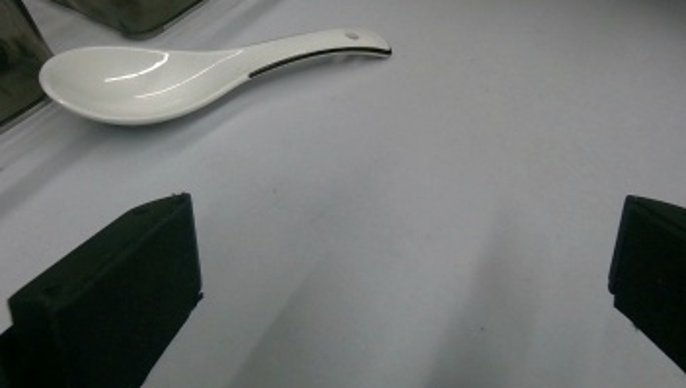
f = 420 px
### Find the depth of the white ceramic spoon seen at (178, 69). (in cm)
16.9 cm

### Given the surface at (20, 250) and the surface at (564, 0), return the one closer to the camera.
The surface at (20, 250)

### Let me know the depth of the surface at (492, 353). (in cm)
12.2 cm

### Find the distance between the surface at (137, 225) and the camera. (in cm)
7.2 cm

